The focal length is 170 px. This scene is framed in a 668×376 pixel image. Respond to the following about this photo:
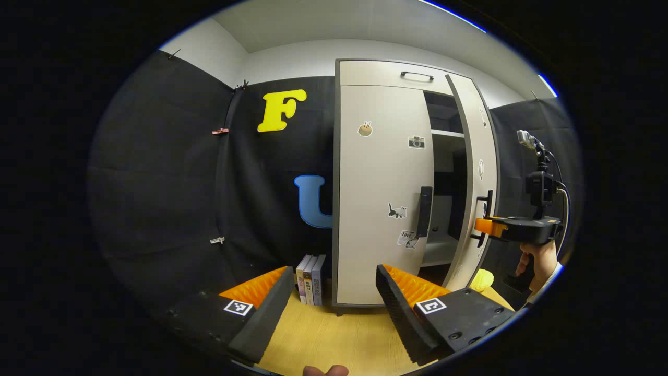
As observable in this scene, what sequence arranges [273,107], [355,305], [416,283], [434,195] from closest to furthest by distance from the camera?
[416,283], [355,305], [434,195], [273,107]

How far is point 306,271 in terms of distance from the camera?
1.944 ft

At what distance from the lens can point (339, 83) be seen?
0.414 meters

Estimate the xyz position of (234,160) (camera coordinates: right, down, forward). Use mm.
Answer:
(-584, -201, 843)

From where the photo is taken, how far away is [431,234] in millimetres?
680

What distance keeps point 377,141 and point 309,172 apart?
0.507 meters

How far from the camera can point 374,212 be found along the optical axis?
1.397 ft

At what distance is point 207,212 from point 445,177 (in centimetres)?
123.7

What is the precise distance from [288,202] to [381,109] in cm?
68.4

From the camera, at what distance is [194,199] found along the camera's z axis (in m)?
0.638

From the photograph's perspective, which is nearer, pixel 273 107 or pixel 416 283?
pixel 416 283

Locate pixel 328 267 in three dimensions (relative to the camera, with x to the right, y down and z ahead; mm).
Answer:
(-24, 423, 730)

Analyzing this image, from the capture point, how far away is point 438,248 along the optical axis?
1.733 feet

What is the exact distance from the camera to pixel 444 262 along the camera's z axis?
426 mm

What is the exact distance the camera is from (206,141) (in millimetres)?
683

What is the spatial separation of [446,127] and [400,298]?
0.854 m

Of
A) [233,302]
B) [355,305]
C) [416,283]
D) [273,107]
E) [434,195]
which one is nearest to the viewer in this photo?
[233,302]

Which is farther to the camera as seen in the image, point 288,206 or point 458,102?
point 288,206

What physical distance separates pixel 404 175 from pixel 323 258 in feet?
1.811

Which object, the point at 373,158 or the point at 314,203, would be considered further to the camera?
the point at 314,203

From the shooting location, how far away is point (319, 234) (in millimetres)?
880

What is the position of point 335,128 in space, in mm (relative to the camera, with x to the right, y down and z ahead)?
(5, -190, 420)

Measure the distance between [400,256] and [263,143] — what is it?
0.893 metres
